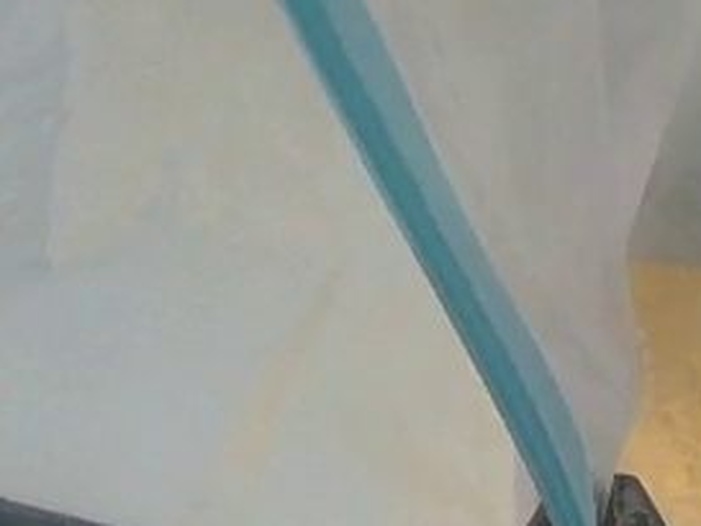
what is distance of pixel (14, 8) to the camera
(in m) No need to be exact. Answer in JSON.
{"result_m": 0.41}
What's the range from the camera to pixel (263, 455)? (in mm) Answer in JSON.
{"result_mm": 401}
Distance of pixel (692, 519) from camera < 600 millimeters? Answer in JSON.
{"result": true}
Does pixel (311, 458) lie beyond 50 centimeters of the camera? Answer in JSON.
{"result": false}
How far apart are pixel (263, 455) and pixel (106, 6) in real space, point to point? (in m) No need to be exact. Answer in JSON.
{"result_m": 0.16}
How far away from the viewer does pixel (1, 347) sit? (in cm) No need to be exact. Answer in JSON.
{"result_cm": 43}
